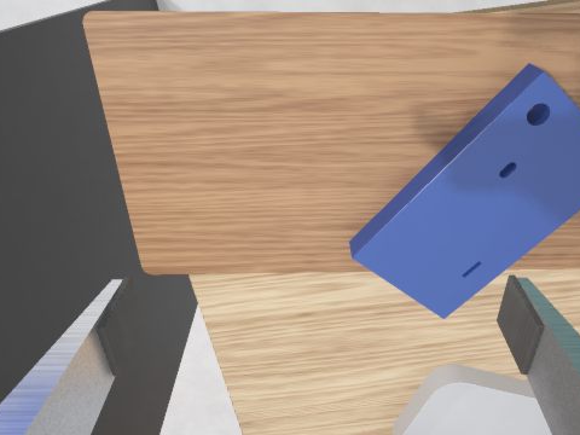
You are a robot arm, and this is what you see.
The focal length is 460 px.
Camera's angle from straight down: 31°
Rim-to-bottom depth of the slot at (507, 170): 0.8cm
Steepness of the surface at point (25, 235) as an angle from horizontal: 90°
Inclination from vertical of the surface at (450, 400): 90°
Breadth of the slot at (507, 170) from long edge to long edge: 0.8cm
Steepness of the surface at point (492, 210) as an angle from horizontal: 0°
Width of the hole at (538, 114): 1.8cm
